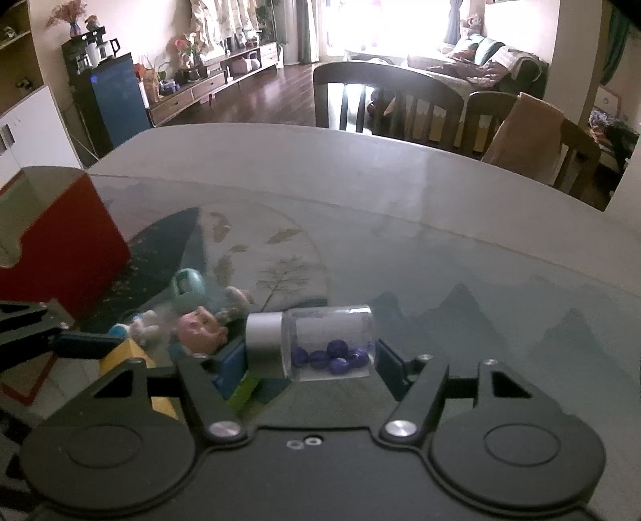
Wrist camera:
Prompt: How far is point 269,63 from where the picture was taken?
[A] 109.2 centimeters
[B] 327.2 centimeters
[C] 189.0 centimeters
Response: B

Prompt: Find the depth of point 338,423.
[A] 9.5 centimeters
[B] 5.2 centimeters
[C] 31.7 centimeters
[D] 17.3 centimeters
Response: D

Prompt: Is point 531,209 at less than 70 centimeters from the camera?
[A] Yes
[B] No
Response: A

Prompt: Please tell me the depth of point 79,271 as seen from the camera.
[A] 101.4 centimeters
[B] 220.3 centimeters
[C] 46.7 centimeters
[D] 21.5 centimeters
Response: D

